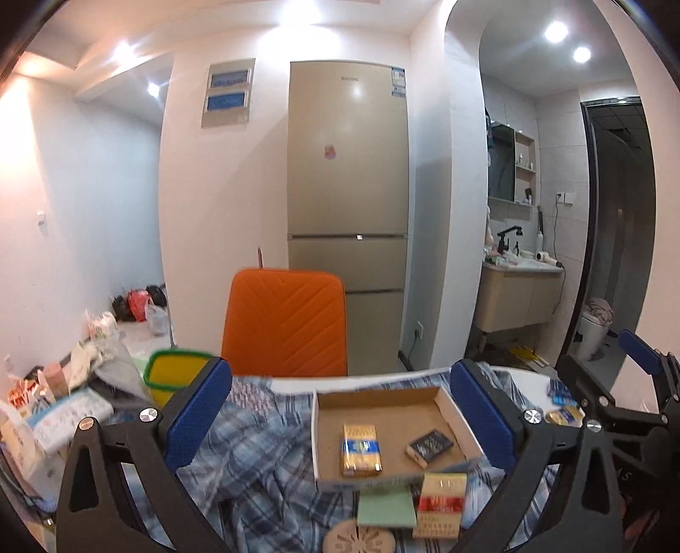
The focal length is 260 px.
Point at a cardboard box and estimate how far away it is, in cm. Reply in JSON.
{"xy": [402, 415], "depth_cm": 41.3}
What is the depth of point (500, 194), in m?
1.540
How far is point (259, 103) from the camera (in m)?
1.262
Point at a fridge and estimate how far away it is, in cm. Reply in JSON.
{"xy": [348, 123], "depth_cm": 92.9}
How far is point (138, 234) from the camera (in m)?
2.451
